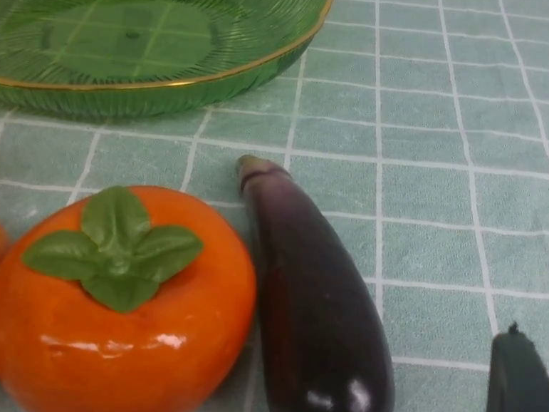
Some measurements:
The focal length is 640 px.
What is the Euclidean distance between the eggplant located at (313, 313) and the persimmon located at (121, 313)?
Answer: Best guess: 56 mm.
What is the Euclidean distance between the surface at (305, 218) and the surface at (275, 110)?
Answer: Best guess: 134 mm.
What is the Euclidean distance between the surface at (6, 40) and the surface at (411, 128)?
Answer: Best guess: 247 mm.
What is the Euclidean distance between the surface at (453, 344) and the surface at (293, 48)?
Answer: Best guess: 185 mm.
distance camera the persimmon located at (121, 313)
Answer: Close to 183 mm.
is the surface at (305, 218) further away than 100 mm from cam
Answer: Yes.
For this image, determine the depth of the surface at (453, 344).
Answer: Somewhere near 244 mm.
